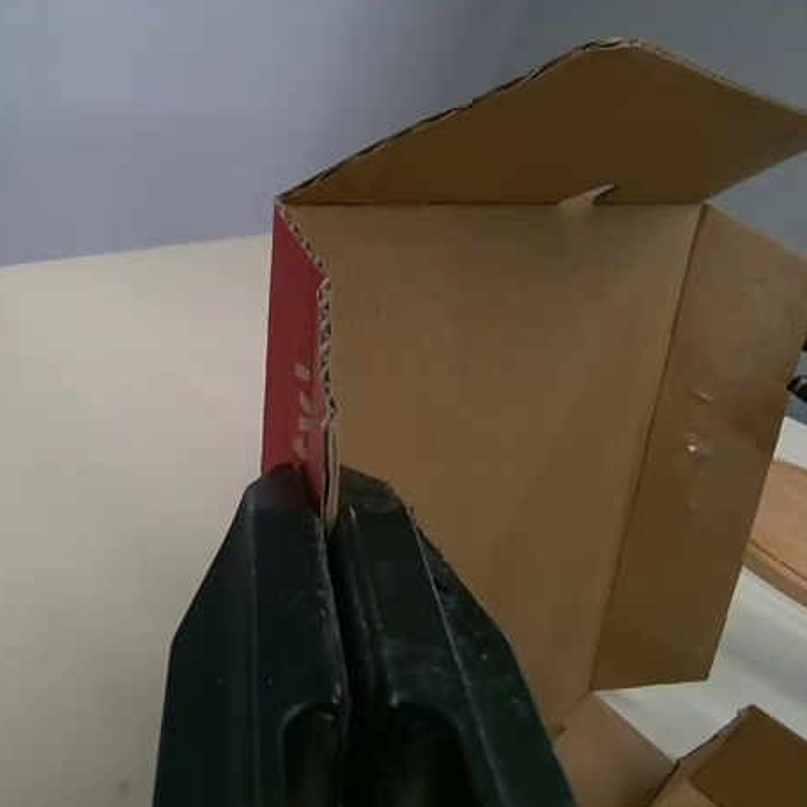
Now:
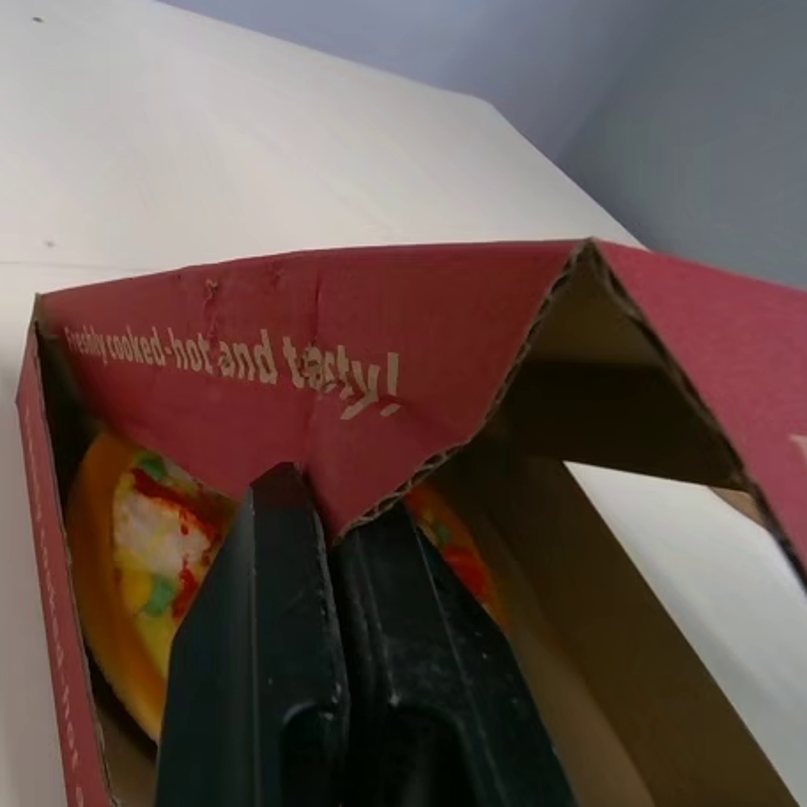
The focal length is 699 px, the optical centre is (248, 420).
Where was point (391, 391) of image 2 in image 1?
moved
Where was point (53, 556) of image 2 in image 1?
out of view
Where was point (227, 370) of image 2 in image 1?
out of view
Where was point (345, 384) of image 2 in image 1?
moved
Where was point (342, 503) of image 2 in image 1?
on the gripper
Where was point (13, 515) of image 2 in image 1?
out of view
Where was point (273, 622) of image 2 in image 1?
on the gripper
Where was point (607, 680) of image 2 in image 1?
out of view
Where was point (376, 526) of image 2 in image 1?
on the gripper
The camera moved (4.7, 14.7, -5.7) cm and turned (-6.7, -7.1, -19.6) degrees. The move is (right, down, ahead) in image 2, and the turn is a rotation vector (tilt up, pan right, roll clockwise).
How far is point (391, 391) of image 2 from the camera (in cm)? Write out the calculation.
In image 1: it moved, so can't triangulate
Depth by eye ≈ 7.6 cm
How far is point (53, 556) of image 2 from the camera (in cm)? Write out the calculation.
In image 1: out of view, so can't triangulate
Depth by eye ≈ 17.7 cm
